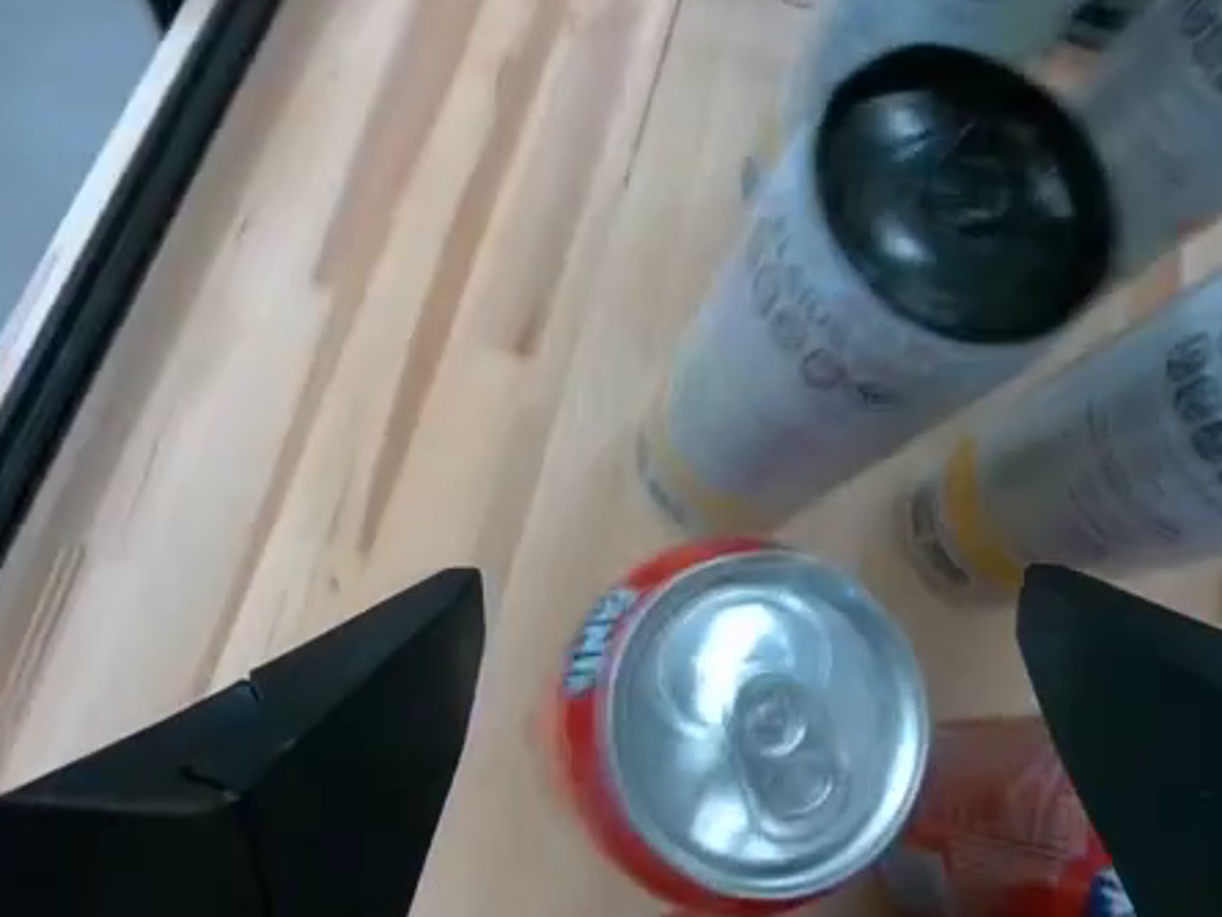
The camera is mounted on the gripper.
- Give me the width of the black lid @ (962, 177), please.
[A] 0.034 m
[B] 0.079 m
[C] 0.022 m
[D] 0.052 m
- D
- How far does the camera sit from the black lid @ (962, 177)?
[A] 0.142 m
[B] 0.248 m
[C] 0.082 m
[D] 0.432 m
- A
